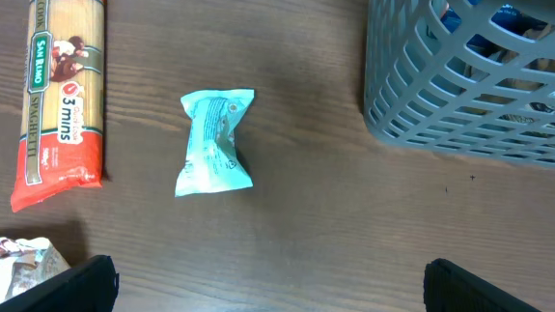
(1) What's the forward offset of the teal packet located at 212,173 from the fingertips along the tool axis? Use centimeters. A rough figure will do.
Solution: 21 cm
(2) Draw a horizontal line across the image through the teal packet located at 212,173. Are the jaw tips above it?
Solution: no
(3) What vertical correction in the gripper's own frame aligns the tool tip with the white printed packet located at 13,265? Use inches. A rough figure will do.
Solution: 6 in down
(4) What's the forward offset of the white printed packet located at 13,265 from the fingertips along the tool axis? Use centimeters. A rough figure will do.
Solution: 15 cm
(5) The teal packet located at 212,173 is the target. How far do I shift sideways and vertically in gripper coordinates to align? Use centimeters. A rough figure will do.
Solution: 6 cm left, then 8 cm down
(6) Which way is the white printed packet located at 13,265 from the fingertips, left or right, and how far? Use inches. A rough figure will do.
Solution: 9 in left
